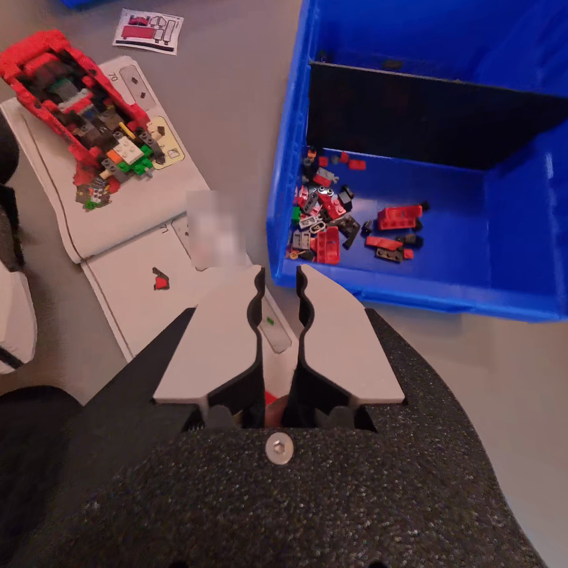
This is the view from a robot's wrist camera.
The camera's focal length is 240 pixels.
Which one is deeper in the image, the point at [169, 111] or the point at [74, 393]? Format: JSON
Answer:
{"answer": "point at [169, 111]"}
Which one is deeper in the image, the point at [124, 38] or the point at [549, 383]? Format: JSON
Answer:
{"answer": "point at [124, 38]"}
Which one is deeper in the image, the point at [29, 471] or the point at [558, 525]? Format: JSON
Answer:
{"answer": "point at [558, 525]"}
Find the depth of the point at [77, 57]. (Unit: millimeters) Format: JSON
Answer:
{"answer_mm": 209}
